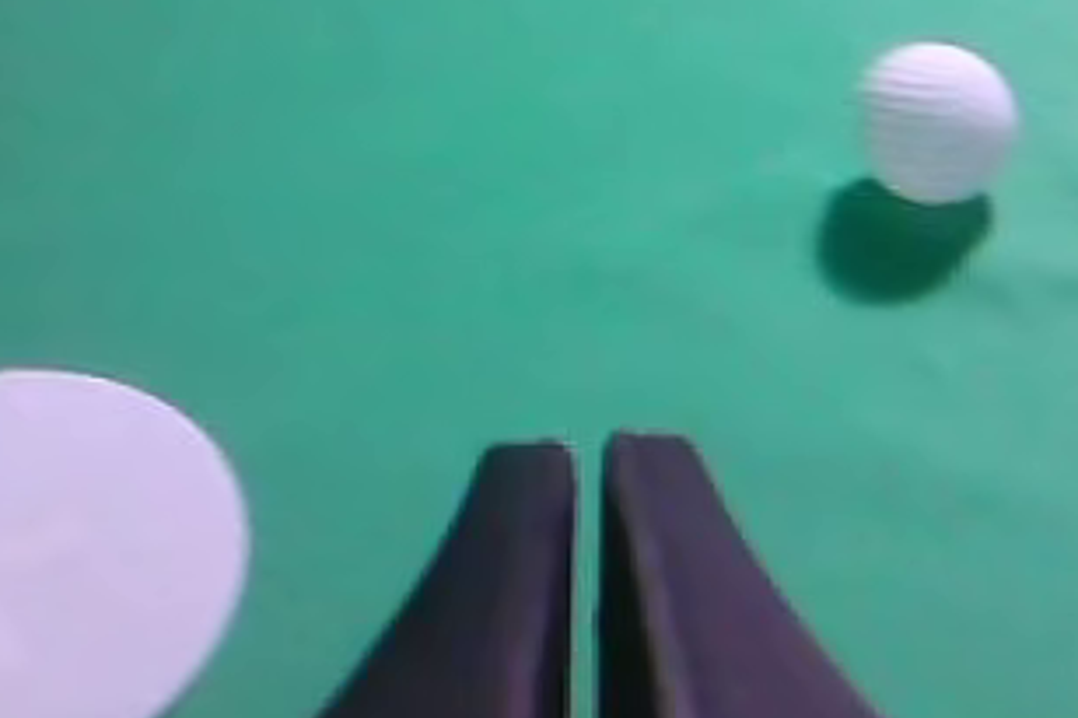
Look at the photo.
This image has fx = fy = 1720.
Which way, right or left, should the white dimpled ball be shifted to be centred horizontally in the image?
left

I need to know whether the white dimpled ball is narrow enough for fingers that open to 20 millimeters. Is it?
no

